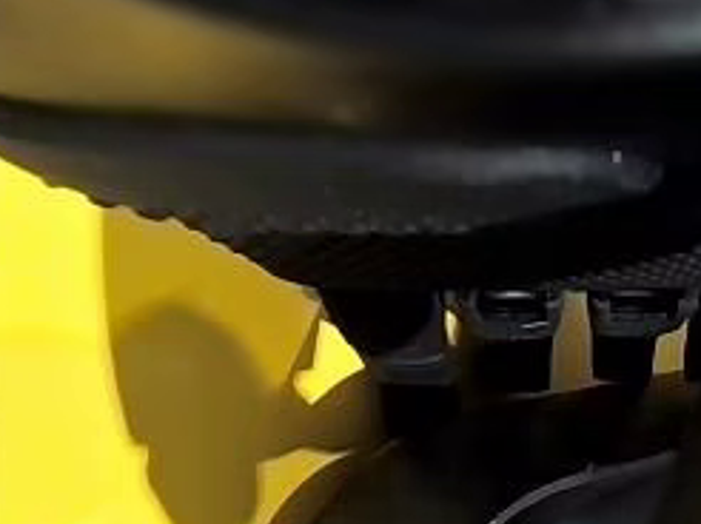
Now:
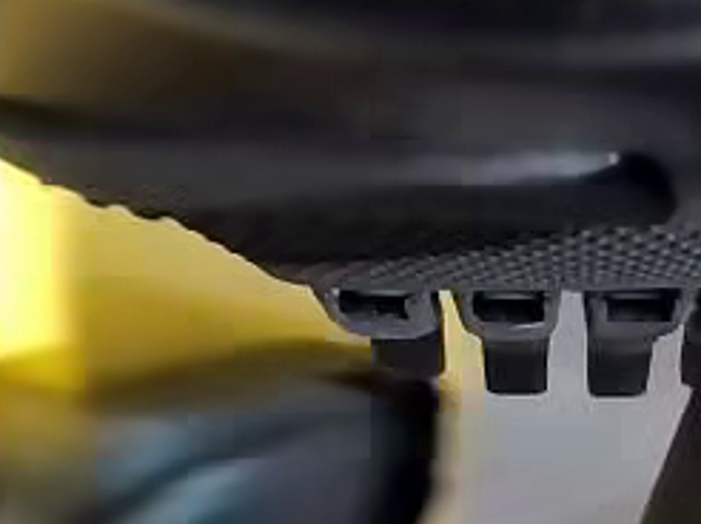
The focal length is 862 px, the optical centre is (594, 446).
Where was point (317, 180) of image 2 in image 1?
on the gripper
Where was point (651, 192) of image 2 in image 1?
on the gripper
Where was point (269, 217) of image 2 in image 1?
on the gripper
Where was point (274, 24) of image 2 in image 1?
on the gripper
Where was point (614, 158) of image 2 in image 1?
on the gripper
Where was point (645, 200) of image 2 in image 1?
on the gripper
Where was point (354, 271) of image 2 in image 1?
on the gripper
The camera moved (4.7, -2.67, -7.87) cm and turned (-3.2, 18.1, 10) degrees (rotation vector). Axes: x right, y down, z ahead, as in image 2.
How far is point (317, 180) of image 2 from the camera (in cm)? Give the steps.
In image 1: it moves with the camera, so can't triangulate
Depth ≈ 6.1 cm
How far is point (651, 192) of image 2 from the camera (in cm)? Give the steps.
In image 1: it moves with the camera, so can't triangulate
Depth ≈ 6.3 cm
